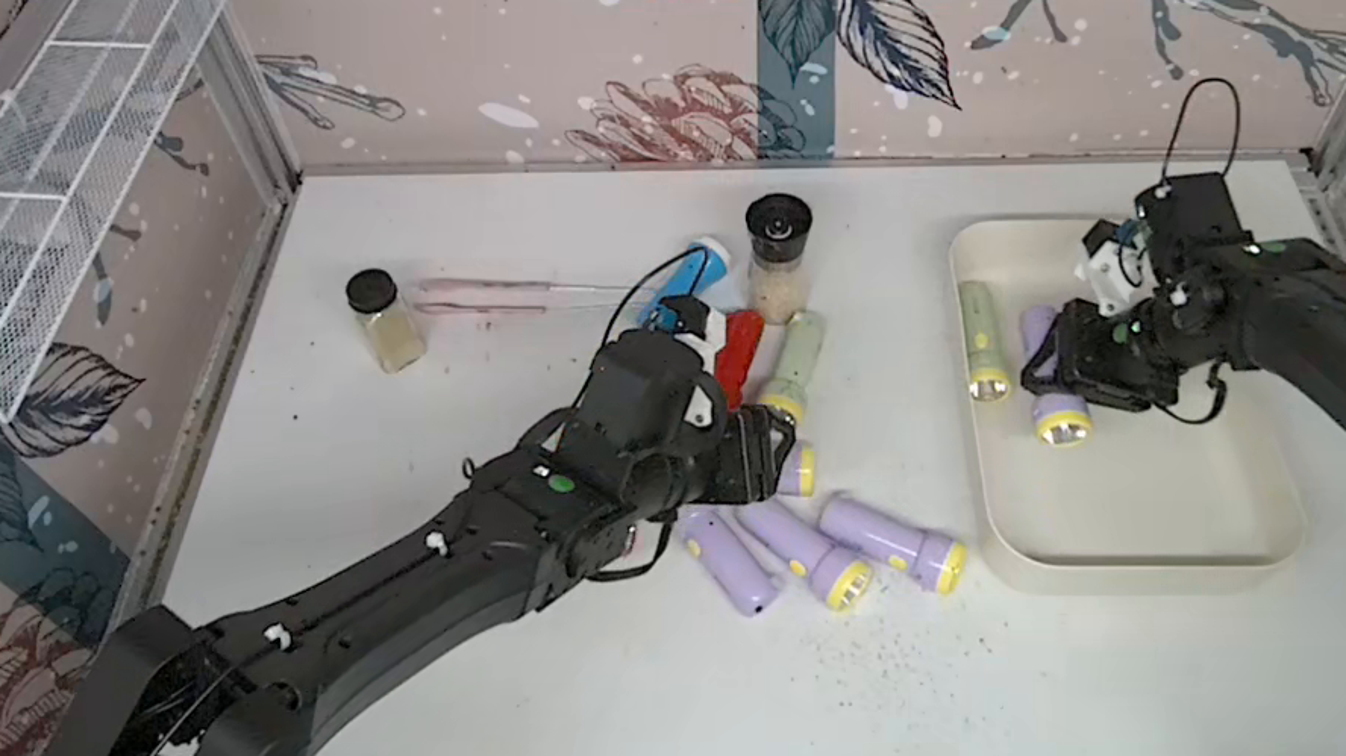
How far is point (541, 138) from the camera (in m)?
1.259
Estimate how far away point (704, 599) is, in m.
0.919
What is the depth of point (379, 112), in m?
1.220
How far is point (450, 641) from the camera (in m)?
0.544
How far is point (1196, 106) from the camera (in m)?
0.780
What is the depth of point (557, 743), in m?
0.862
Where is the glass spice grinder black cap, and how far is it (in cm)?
(779, 224), 102.4 cm
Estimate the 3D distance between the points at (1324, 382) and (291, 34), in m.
1.006
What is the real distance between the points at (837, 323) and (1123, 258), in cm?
31.7
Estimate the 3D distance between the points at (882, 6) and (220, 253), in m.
0.751
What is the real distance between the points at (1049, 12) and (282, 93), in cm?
82.7
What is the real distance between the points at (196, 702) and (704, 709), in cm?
46.6
